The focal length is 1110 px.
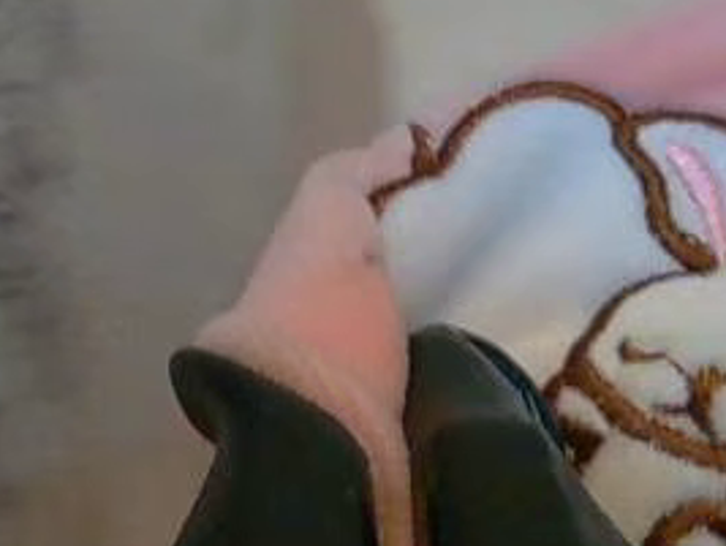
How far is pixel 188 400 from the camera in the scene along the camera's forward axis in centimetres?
9.5

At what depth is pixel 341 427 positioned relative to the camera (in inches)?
3.11

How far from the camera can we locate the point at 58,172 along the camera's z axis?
0.646ft

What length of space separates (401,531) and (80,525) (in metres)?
0.105

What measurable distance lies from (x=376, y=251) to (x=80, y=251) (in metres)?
0.096

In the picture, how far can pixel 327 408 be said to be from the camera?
81mm

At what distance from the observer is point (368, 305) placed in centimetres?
10.0

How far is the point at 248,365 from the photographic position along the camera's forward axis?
0.088 meters

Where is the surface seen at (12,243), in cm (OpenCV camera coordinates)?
(-5.6, -0.5, 17.5)

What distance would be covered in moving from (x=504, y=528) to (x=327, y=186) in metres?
0.074

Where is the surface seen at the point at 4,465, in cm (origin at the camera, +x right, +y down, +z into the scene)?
(-5.0, 2.7, 15.3)

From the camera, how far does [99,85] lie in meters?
0.227

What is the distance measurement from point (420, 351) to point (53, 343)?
97 mm

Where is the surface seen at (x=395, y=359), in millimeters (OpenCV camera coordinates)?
(3, 7, 93)

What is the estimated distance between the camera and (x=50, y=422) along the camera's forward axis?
6.67 inches

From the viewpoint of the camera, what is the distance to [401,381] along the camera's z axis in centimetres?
9.1
